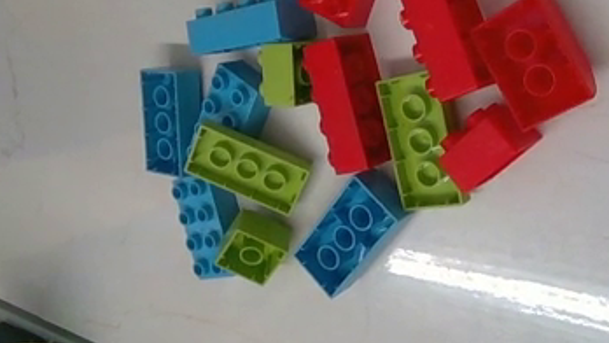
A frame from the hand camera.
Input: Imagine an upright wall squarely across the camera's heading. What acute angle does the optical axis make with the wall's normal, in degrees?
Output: 51 deg
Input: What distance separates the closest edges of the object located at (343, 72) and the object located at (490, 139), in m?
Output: 0.037 metres
